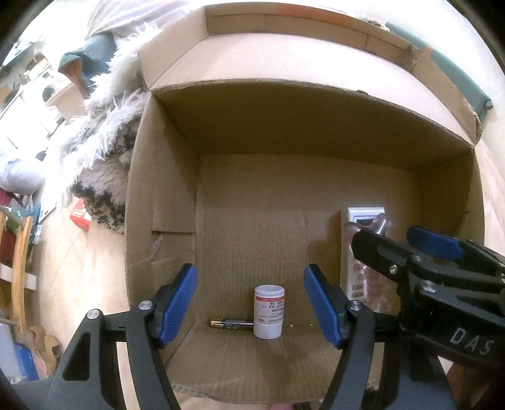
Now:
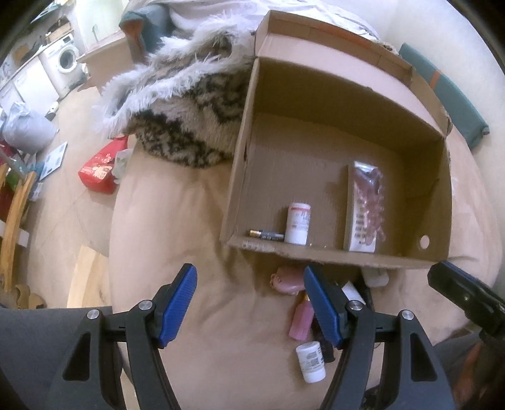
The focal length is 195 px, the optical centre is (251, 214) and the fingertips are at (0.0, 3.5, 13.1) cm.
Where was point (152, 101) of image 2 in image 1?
[80, 171]
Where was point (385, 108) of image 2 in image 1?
[386, 116]
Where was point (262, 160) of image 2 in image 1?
[215, 229]
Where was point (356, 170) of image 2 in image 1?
[351, 225]
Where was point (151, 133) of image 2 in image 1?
[93, 205]
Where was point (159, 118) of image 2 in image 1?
[88, 192]
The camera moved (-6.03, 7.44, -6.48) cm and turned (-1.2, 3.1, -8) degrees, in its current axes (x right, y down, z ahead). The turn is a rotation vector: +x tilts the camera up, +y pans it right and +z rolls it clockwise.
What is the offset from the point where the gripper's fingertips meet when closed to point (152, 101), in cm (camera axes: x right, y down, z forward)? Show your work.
Match in image 1: (80, 171)
Lens distortion: too large to triangulate
Depth ≈ 20.7 cm
Right of the camera ≈ -13.4 cm
Down from the camera ≈ -15.3 cm
Offset = (right, down, depth) − fingertips = (-13.4, -15.3, 20.7) − (0.0, 3.5, 13.1) = (-13.4, -18.8, 7.6) cm
If I closed now, would that point be between the fingertips? no
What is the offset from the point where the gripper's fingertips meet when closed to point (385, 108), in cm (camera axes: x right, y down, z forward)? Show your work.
Match in image 1: (386, 116)
Lens distortion: too large to triangulate
Depth ≈ 16.8 cm
Right of the camera ≈ 16.3 cm
Down from the camera ≈ -12.8 cm
Offset = (right, down, depth) − fingertips = (16.3, -12.8, 16.8) − (0.0, 3.5, 13.1) = (16.3, -16.3, 3.7) cm
If I closed now, would that point be between the fingertips? no
